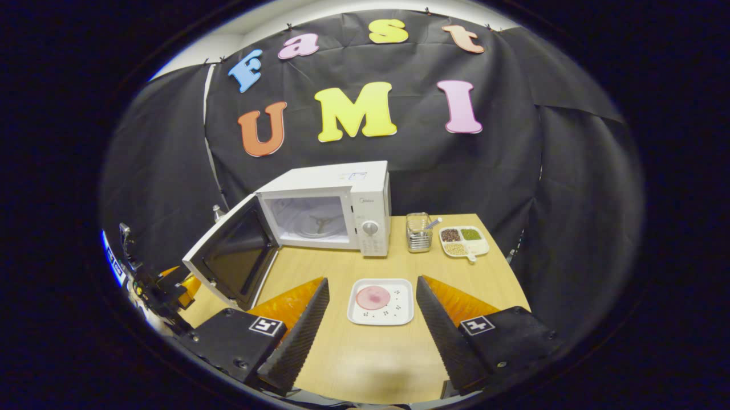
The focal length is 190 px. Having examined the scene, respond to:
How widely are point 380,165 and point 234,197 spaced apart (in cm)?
81.6

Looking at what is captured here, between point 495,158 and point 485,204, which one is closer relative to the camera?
point 495,158

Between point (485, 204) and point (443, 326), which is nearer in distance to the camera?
point (443, 326)

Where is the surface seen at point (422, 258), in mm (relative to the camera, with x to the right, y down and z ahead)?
(172, 173, 528)

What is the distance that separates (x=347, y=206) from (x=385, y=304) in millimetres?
313

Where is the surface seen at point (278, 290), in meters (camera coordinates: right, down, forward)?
(-0.264, 0.274, 0.452)

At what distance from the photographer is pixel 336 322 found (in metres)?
0.34

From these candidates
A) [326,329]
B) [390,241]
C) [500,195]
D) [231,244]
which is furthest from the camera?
[500,195]

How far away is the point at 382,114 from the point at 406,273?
2.427 ft

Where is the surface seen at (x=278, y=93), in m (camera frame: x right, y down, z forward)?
(-0.429, -0.645, 0.636)

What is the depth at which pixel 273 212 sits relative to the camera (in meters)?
0.61

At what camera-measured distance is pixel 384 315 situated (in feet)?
1.16

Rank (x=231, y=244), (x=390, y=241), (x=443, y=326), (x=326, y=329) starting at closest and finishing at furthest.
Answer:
(x=443, y=326) < (x=326, y=329) < (x=231, y=244) < (x=390, y=241)

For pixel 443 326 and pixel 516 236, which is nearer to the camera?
pixel 443 326

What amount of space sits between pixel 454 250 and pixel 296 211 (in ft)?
2.08

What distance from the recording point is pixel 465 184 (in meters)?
0.78

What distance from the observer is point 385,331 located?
1.026 ft

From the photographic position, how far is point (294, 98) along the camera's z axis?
2.179 ft

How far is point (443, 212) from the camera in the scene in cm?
87.1

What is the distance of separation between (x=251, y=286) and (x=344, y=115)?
0.86 meters

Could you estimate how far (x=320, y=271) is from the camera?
0.53m

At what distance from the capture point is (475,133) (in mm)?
663

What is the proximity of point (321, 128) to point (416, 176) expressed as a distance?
510 mm
